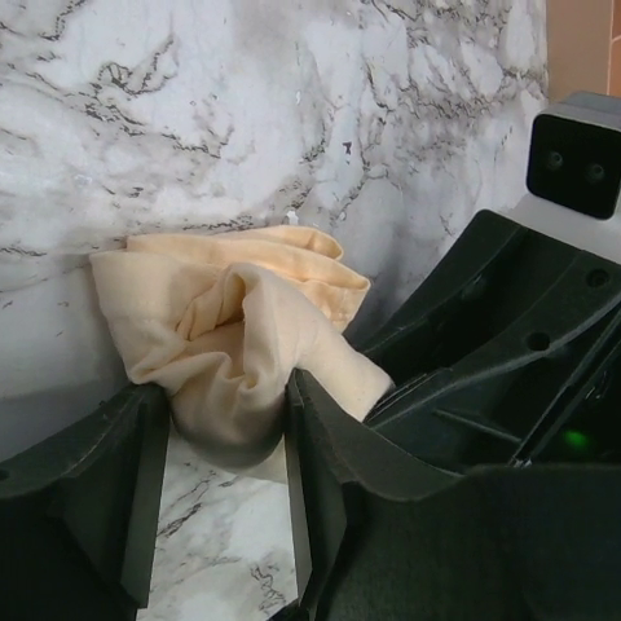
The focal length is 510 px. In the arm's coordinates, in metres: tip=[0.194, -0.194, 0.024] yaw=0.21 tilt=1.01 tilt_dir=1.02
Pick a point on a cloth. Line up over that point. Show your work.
Cloth: pixel (212, 316)
Going straight down, the gripper lands at: (224, 381)
Offset right in the image ≈ -0.004 m
Offset up in the image ≈ 0.020 m
Image right, in the arm's axes = (cos(yaw), sin(yaw)) = (cos(0.21), sin(0.21)) = (0.978, 0.208)
Image up, in the arm's axes = (-sin(yaw), cos(yaw)) = (-0.208, 0.978)
Move = offset right · image right + offset up · image up = -0.004 · (0.978, 0.208) + 0.020 · (-0.208, 0.978) = (-0.008, 0.019) m
Goal = tip + move = (0.194, -0.194) + (-0.008, 0.019) = (0.186, -0.175) m
Distance to move = √((-0.008)² + 0.019²) = 0.021 m
Lined up before moving (within 0.02 m)? 0.021 ≥ 0.02, so no
